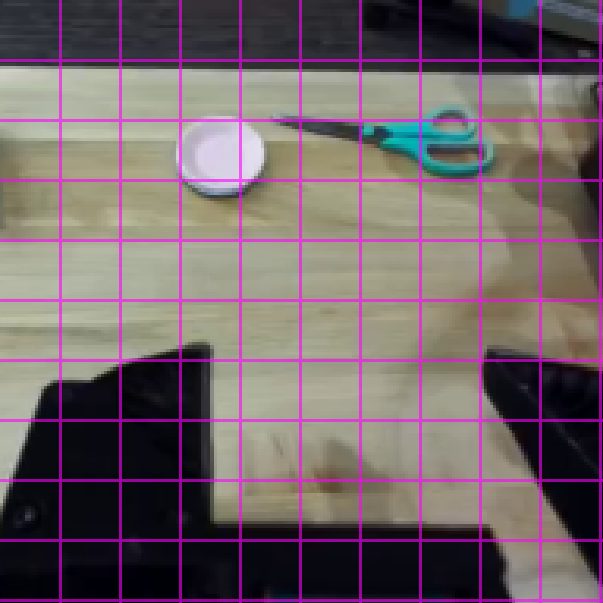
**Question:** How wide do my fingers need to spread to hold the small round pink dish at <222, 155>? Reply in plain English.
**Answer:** 83 mm

